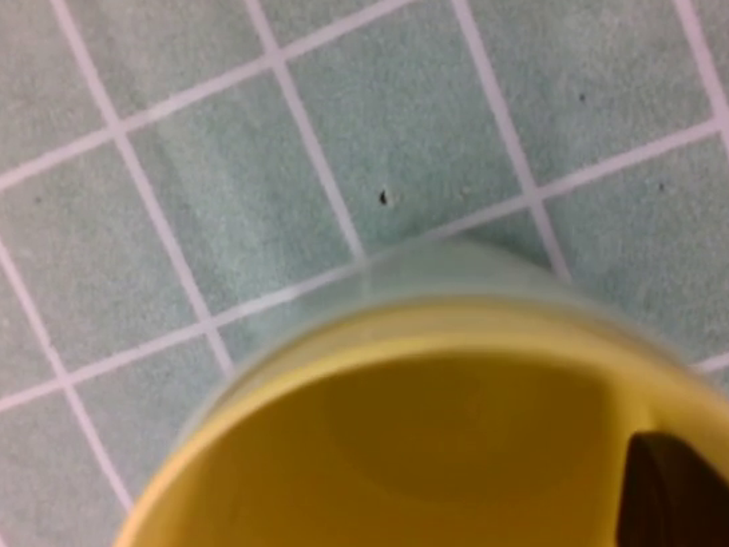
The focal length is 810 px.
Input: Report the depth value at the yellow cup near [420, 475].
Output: 18.2 cm
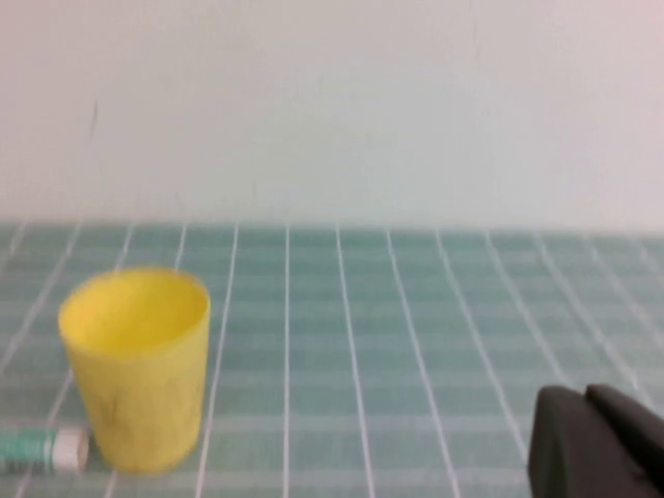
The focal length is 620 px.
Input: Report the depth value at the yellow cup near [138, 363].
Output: 32.2 cm
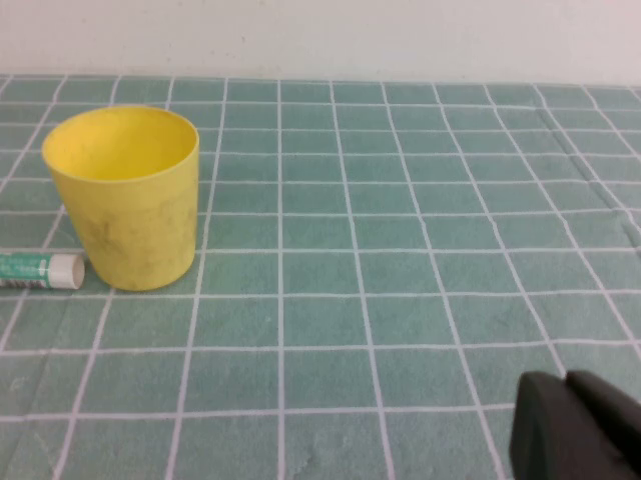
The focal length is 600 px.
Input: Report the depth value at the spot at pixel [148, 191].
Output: 30.7 cm
